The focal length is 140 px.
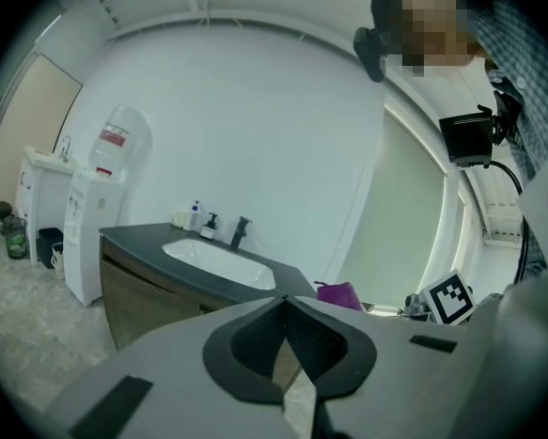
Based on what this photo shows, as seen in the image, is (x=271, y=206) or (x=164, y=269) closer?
(x=164, y=269)

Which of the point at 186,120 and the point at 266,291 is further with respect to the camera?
the point at 186,120

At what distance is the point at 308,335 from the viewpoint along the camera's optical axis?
7.0 centimetres

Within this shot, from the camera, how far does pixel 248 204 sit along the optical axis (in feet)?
2.656

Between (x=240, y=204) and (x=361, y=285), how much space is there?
1.212 m

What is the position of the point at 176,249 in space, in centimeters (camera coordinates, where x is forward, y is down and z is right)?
(49.6, 11.7, -38.9)

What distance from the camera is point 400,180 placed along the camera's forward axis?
107.3cm

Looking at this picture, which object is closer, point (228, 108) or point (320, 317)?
point (320, 317)

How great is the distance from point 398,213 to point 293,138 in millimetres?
1169

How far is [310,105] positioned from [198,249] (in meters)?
1.156

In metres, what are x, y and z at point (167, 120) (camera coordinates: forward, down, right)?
(0.733, -0.677, -0.724)

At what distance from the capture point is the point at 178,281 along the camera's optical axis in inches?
12.71

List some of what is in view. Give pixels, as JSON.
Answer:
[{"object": "water dispenser", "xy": [101, 206]}, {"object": "cabinet", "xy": [148, 299]}]

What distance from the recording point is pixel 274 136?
2.677ft

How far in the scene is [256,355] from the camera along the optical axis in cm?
6.3

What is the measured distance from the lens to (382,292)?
1.122 meters

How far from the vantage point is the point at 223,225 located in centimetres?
79.5

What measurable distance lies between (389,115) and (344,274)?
1.688m
